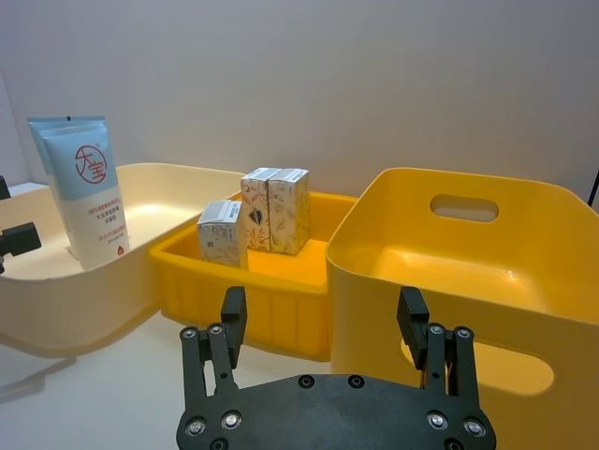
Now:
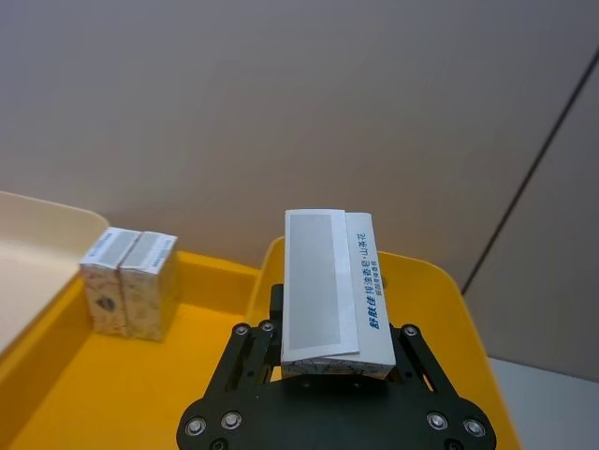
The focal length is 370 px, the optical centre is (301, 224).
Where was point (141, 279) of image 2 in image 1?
[283, 189]
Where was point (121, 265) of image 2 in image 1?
[269, 179]
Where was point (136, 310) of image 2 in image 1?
[277, 221]
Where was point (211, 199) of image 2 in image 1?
[336, 145]
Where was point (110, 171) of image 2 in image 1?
[261, 133]
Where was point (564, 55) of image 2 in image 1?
out of view
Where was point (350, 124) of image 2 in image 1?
[449, 54]
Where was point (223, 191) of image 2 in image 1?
[345, 136]
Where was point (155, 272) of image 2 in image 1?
[293, 182]
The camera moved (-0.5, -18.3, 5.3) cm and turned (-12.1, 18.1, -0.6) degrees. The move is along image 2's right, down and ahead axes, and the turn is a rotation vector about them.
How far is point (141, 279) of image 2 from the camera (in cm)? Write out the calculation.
Same point in image 1: (283, 189)
Lens distortion: small
With the camera's turn undone = (283, 189) rotated by (12.1, -18.1, 0.6) degrees = (156, 100)
Parallax in y = 100 - 279 = -179 px
Pixels from centre = 100 - 224 = -124 px
Depth = (focal length · move down - pixels from centre · move ahead) / parallax = (370 · (-18.3) - (-124) · 5.3) / (-179) = (-6771 - (-657.2)) / (-179) = -6113.8 / (-179) = 34.2 cm
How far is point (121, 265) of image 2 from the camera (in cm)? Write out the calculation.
Same point in image 1: (269, 179)
Lens distortion: small
With the camera's turn undone = (269, 179) rotated by (12.1, -18.1, 0.6) degrees = (139, 87)
Parallax in y = 87 - 265 = -178 px
Pixels from centre = 87 - 224 = -137 px
Depth = (focal length · move down - pixels from centre · move ahead) / parallax = (370 · (-18.3) - (-137) · 5.3) / (-178) = (-6771 - (-726.1)) / (-178) = -6044.9 / (-178) = 34.0 cm
